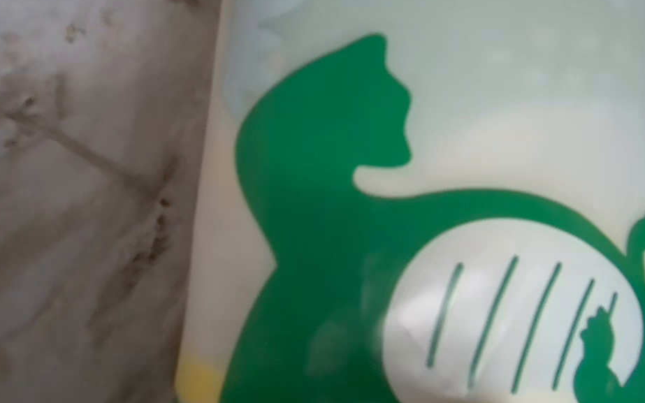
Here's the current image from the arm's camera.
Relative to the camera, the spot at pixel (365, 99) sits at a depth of 81 mm.
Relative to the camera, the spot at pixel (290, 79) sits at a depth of 77 mm.
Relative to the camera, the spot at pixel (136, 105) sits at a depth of 96 mm.
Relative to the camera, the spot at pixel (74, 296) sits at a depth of 92 mm.
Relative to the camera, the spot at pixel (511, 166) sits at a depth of 97 mm.
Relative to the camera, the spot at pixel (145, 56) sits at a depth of 96 mm.
